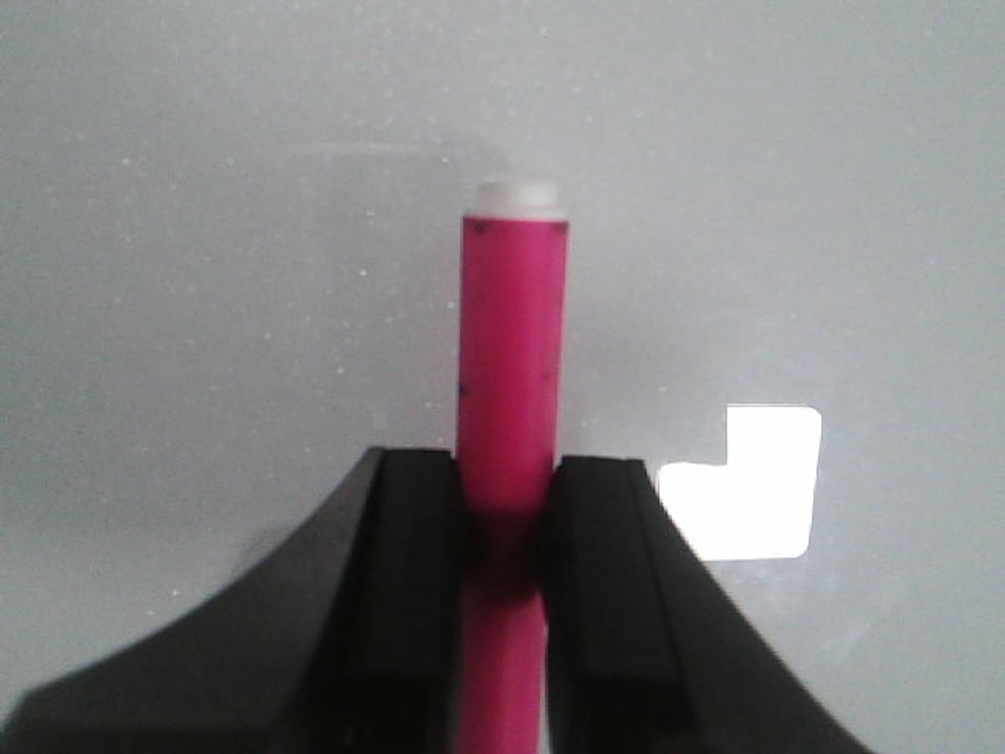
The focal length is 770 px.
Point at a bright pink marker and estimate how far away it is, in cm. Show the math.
Position in the image: (514, 226)
Endpoints: (459, 466), (552, 469)
Apparent size = sqrt((552 - 459)^2 + (469 - 466)^2) = 93 px
Real size: about 1.3 cm
Depth = focal length * real size / apparent size = 770 * 1.3 / 93 = 10.8 cm
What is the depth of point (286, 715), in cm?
6.2
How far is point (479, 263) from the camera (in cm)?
10.1
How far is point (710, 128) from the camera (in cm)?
14.0
